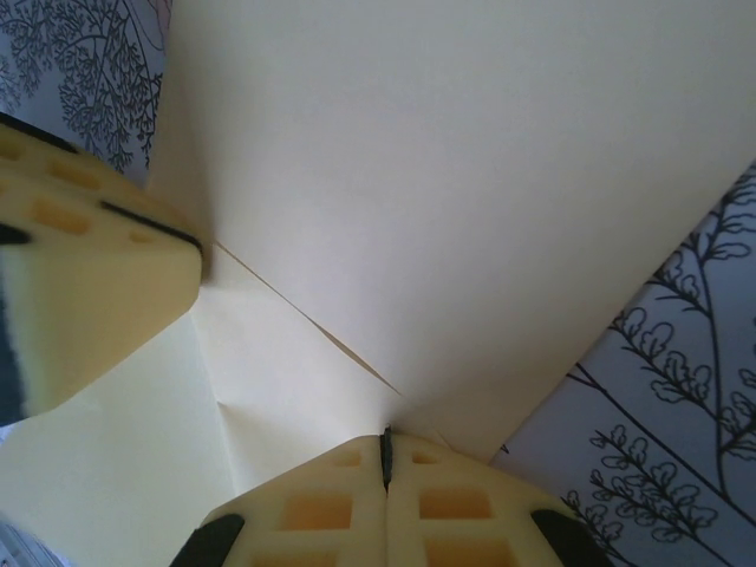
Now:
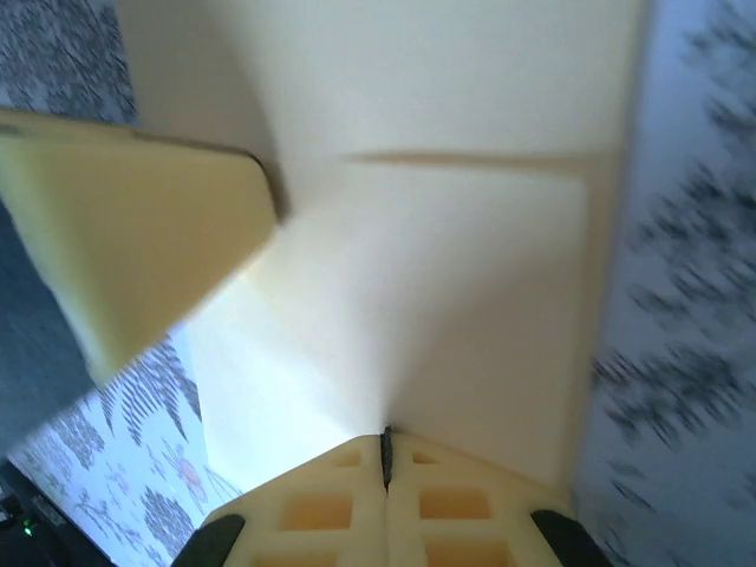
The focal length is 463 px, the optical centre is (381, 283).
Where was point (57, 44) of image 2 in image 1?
[94, 57]
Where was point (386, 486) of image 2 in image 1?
on the gripper
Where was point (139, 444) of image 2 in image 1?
hidden
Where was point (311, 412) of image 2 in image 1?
[243, 463]
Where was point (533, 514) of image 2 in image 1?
on the gripper
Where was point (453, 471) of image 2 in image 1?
moved
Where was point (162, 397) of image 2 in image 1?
hidden
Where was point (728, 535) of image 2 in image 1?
out of view
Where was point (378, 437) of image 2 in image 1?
on the gripper
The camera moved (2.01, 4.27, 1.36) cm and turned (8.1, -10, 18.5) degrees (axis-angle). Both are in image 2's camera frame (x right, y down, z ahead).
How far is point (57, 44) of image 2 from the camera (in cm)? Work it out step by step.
Same point in image 1: (94, 57)
Lens distortion: small
With the camera's turn undone = (94, 57) rotated by (-8.1, 10, -18.5) degrees = (166, 224)
Parallax in y = 224 - 44 = 180 px
Pixels from centre = 224 - 283 = -59 px
Depth = (focal length * move down - pixels from centre * move ahead) / parallax = (463 * 4.27 - (-59) * 1.36) / 180 = (1977.01 - (-80.24)) / 180 = 2057.25 / 180 = 11.4 cm
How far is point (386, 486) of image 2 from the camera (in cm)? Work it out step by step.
Same point in image 1: it moves with the camera, so can't triangulate
Depth: about 7.2 cm
